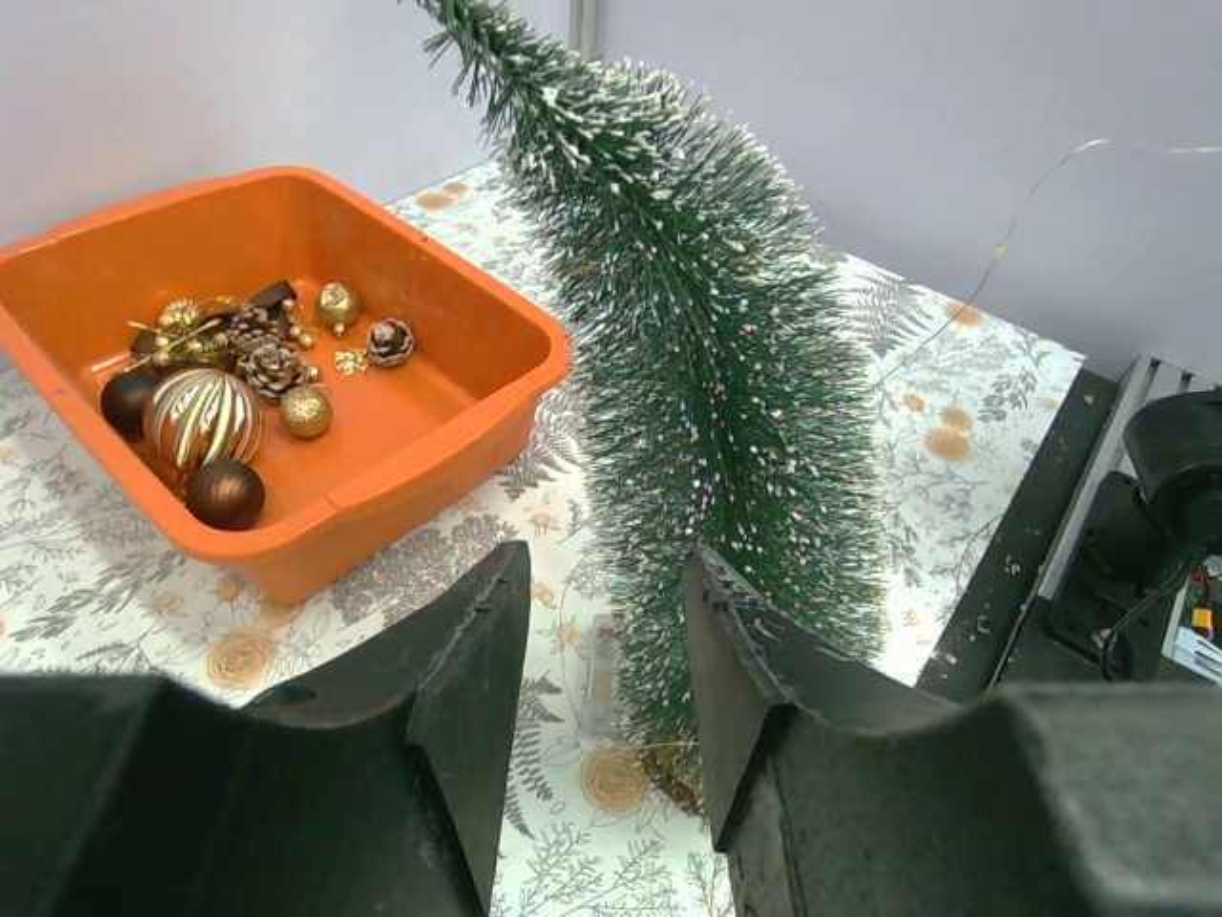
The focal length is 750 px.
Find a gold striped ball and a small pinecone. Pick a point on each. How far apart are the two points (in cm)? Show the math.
Gold striped ball: pixel (201, 415), depth ≈ 49.5 cm
Small pinecone: pixel (277, 371), depth ≈ 57.1 cm
Offset across the image ≈ 4.3 cm
Depth offset = 57.1 - 49.5 = 7.6 cm
Distance = sqrt(offset across the image^2 + depth offset^2) = sqrt(4.3^2 + 7.6^2) = 8.7 cm
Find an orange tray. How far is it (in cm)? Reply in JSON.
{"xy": [371, 495], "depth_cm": 40.9}
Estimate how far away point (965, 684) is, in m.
0.48
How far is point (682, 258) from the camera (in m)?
0.18
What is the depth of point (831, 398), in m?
0.22
